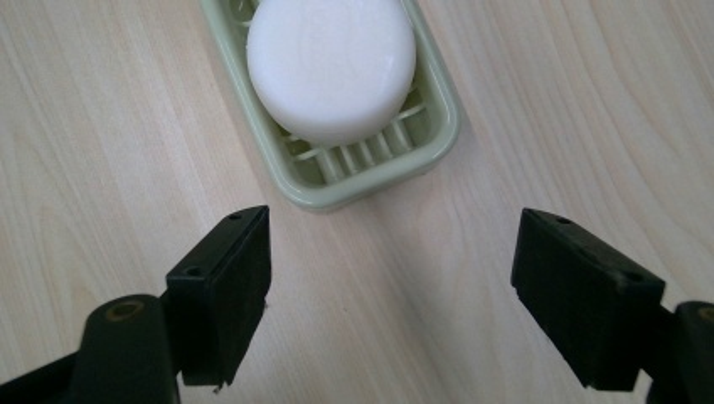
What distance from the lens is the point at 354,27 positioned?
13.3 cm

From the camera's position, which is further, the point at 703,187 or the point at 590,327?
the point at 703,187

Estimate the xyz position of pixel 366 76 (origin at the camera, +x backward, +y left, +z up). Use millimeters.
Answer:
(-133, -4, 45)

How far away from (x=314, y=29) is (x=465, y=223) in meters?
0.114

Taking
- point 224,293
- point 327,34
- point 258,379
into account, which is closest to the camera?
point 224,293

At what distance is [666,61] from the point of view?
18.8 centimetres

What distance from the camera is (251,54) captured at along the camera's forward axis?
0.136 m

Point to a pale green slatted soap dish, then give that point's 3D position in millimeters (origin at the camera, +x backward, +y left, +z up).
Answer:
[438, 138], at (-153, -34, 26)

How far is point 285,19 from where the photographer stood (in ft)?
0.439

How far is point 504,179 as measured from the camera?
0.186m

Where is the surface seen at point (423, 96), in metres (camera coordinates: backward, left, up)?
(-0.163, -0.030, 0.047)

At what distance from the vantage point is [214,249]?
0.075 metres

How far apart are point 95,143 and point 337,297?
14.6cm

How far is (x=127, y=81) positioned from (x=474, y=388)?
0.772ft

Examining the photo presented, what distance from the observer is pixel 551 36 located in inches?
7.42

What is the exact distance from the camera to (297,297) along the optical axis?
7.21 inches

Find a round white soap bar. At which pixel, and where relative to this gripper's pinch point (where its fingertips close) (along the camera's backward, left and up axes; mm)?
(332,64), offset (-21, 17, 56)

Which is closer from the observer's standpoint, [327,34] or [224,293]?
[224,293]

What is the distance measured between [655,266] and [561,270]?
5.99 inches
